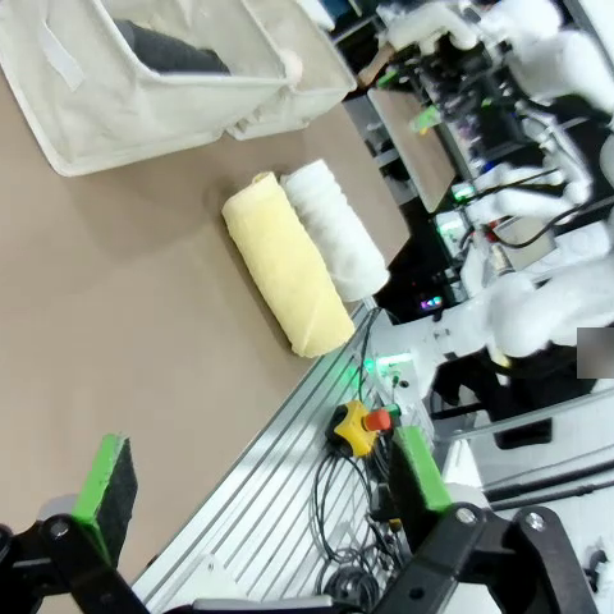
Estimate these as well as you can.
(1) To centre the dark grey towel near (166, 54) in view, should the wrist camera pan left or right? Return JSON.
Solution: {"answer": "left"}
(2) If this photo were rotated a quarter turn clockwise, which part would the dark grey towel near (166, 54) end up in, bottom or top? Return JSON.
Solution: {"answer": "top"}
